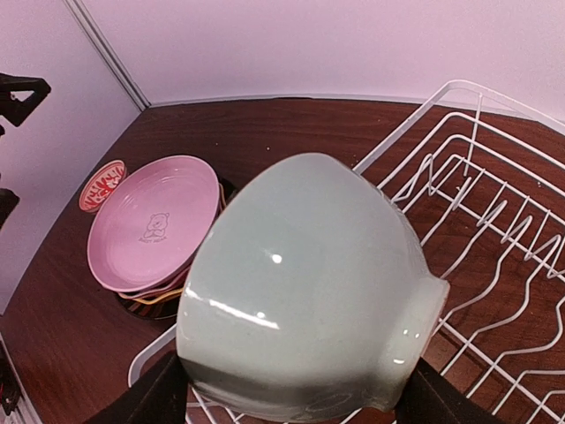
How much further from the camera does the point at (x=51, y=117) appear to be than the point at (x=388, y=381) in metres? Leave out the unit.
0.480

Depth estimate for the point at (x=259, y=355), please. (Unit: metres) Leave out the unit.
0.072

How far is the point at (x=159, y=390) from me, looking through this camera in metres? Leave out the unit.
0.068

How far do you reckon the point at (x=159, y=390) is from the point at (x=372, y=321) in metres? Leave out the unit.
0.062

Please compare the point at (x=372, y=321) and the point at (x=101, y=286) and say which is nearer to the camera.
point at (x=372, y=321)

How far is the point at (x=270, y=26) from me, looking through this camera in metres? Leave out the unit.
0.446

